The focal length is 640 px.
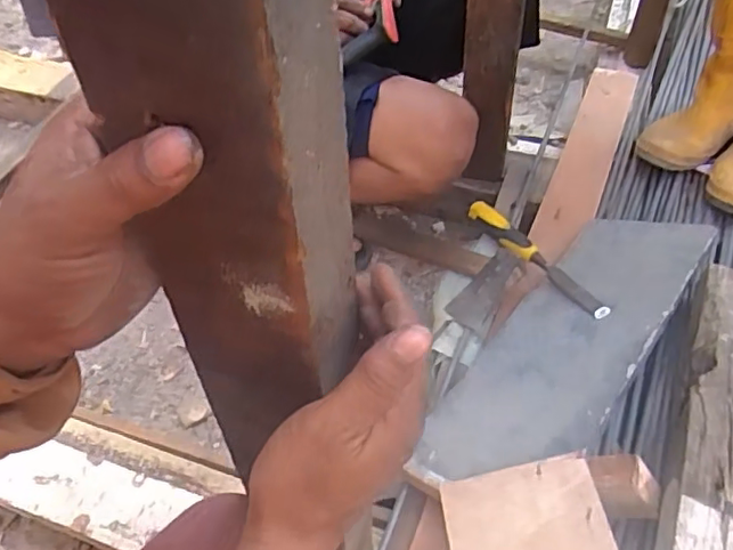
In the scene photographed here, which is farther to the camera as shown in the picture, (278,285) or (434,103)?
(434,103)

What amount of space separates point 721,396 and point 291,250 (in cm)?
56.5

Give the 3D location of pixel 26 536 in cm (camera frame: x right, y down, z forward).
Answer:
(-38.6, 29.8, 73.4)

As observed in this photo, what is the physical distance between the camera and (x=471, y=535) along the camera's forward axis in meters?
0.57

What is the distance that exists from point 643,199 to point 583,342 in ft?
1.16

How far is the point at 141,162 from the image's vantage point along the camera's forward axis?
0.688 ft

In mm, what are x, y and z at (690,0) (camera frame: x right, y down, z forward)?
(656, -556, 1300)

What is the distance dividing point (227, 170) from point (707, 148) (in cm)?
90.7

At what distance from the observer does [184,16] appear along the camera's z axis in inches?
7.23

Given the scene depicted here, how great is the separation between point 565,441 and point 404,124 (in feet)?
1.33

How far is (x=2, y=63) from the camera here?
1.27 meters

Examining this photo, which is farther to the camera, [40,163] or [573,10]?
[573,10]

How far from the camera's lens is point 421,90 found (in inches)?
31.28

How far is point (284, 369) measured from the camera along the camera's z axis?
0.988 feet

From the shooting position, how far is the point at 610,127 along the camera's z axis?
3.548 ft

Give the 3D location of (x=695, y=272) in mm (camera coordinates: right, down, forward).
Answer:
(392, -3, 762)

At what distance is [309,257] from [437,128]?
0.56 m

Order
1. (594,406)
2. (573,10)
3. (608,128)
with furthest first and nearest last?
1. (573,10)
2. (608,128)
3. (594,406)

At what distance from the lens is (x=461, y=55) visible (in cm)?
92.5

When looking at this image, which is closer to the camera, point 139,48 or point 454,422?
point 139,48

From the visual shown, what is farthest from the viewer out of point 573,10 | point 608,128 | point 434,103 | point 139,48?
point 573,10

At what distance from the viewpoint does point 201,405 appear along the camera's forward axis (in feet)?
2.80

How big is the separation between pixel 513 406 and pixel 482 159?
44.6cm
